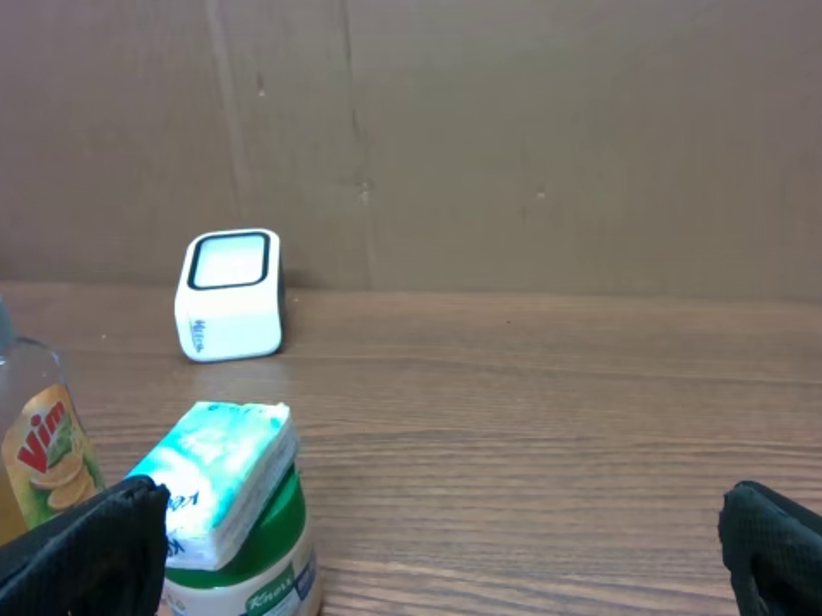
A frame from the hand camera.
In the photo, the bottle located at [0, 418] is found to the left of the gripper.
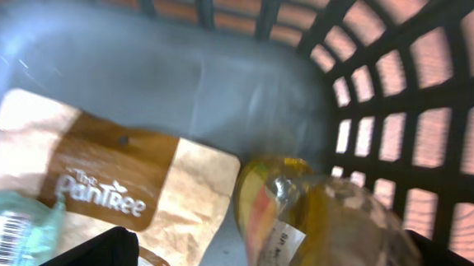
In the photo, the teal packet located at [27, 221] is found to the left of the gripper.
